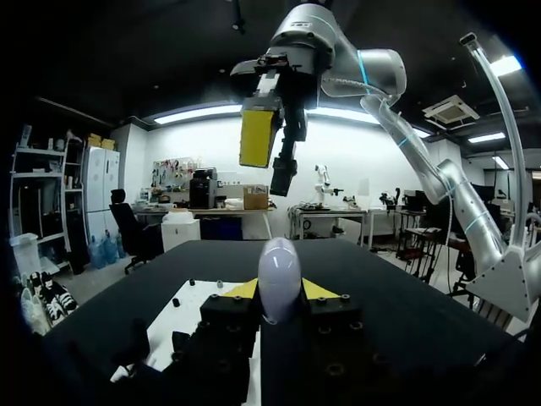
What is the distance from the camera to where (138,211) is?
233.9cm

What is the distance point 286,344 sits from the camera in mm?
180

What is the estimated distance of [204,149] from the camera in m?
2.98

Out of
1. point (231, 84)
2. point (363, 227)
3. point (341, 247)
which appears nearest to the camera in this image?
point (231, 84)

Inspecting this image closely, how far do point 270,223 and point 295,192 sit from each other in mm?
699

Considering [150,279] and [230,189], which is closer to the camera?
[150,279]

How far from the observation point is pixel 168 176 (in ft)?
9.71

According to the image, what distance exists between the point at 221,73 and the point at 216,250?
10.289 feet

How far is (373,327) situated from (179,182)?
356.1 centimetres

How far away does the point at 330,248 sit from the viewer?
60.3cm

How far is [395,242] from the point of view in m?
3.06

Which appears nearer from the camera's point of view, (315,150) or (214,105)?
(214,105)

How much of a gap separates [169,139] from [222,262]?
12.085ft

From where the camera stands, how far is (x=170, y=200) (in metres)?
2.97

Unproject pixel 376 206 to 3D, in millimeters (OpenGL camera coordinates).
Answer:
(1705, 114, -2938)

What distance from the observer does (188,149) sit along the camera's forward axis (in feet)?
9.71

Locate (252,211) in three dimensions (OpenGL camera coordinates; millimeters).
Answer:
(-422, 28, -2442)

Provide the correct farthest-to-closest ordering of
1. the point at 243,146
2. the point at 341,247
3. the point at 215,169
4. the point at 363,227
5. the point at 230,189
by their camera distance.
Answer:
the point at 230,189 > the point at 215,169 > the point at 363,227 > the point at 341,247 > the point at 243,146

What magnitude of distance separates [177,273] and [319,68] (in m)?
0.48

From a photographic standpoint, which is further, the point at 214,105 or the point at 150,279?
the point at 214,105

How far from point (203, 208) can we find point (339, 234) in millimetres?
2293

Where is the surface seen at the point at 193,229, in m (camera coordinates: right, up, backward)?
(-1.139, -0.211, -2.062)

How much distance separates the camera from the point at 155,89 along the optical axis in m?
2.13
